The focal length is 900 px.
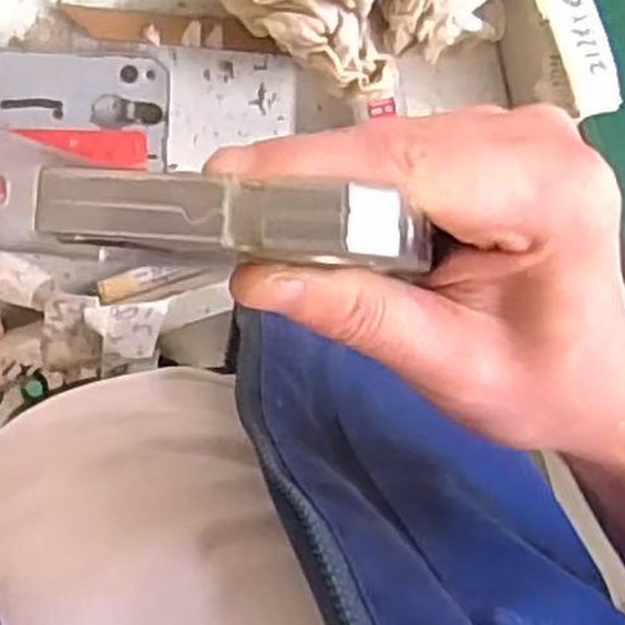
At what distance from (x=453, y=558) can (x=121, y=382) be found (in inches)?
8.22

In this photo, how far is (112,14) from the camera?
16.55 inches

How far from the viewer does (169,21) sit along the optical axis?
423 mm

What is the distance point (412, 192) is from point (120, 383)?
0.261m

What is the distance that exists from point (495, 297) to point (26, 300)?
11.55 inches

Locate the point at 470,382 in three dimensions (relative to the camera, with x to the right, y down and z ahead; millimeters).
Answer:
(39, 17, 233)

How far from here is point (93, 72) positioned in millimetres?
418

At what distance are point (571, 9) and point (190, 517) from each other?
0.900 feet

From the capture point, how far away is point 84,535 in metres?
0.294

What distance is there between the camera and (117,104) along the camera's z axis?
1.454ft

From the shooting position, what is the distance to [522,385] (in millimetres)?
235

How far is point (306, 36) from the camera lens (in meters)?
0.387

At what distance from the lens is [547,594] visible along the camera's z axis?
0.836 ft

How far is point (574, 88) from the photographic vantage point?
402mm

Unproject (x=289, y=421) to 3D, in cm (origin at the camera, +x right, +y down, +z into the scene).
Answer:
(-0.8, 3.7, 32.1)

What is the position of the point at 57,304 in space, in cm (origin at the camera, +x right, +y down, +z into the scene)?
(-13.0, -0.5, 45.3)

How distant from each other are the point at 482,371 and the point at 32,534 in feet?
0.522
